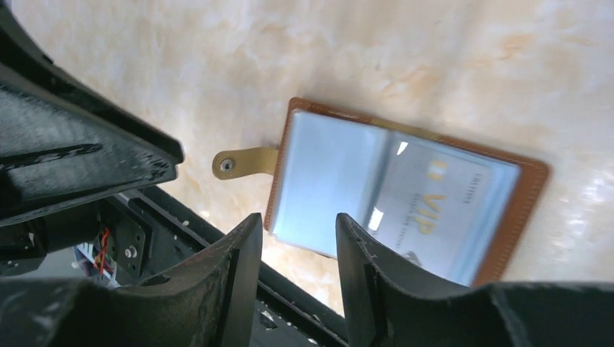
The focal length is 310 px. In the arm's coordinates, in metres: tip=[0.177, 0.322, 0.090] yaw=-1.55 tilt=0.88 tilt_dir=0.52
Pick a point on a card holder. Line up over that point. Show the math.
Card holder: pixel (438, 191)
Where the gripper would land: (351, 196)
Error right in the picture ≈ 0.053 m
Error up in the picture ≈ 0.007 m
Picture right, in the arm's axes = (cos(yaw), sin(yaw)) = (cos(-1.55), sin(-1.55)) = (0.021, -1.000)
Picture up, in the arm's axes = (-sin(yaw), cos(yaw)) = (1.000, 0.021)
Move = error right * picture right + error up * picture up = 0.053 * (0.021, -1.000) + 0.007 * (1.000, 0.021) = (0.008, -0.053) m
Goal = tip + move = (0.177, 0.322) + (0.008, -0.053) = (0.185, 0.269) m
Distance to move = sqrt(0.008^2 + (-0.053)^2) = 0.054 m
Lined up before moving (within 0.02 m)? 0.054 >= 0.02, so no
